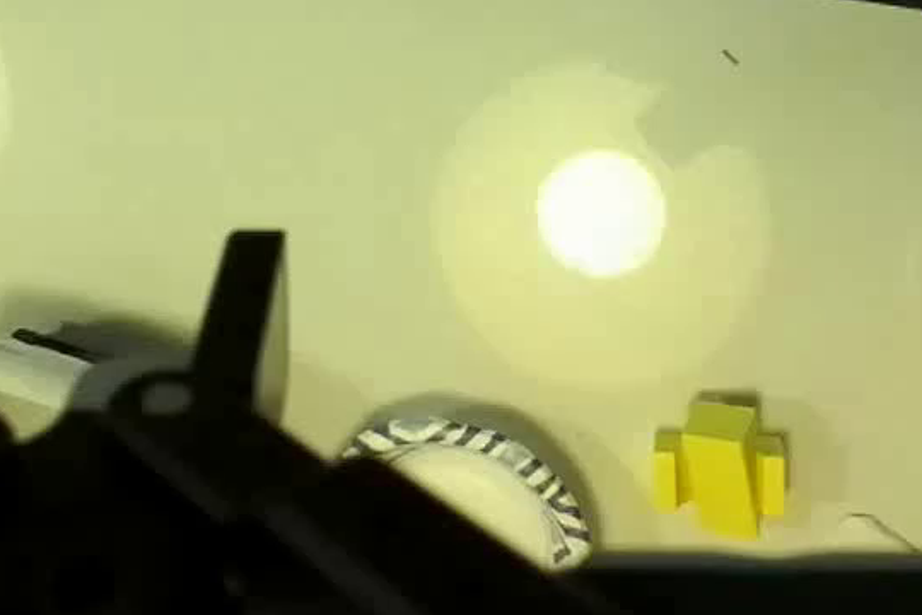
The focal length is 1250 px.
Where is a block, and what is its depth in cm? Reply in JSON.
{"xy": [673, 492], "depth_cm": 60.1}
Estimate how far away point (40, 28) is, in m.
0.682
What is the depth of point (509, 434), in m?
0.648
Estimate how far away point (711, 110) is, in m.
0.604
